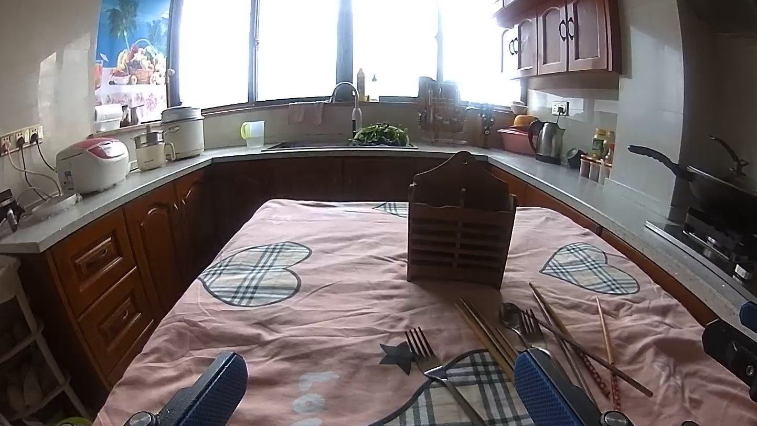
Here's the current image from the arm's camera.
The brown wooden utensil holder seen at (462,211) is approximately 144 millimeters in width.
The range from the camera to the kettle seen at (550,133) is 1467 millimeters.
The actual distance between the brown wooden utensil holder seen at (462,211) and the fork seen at (427,360) is close to 203 millimeters.
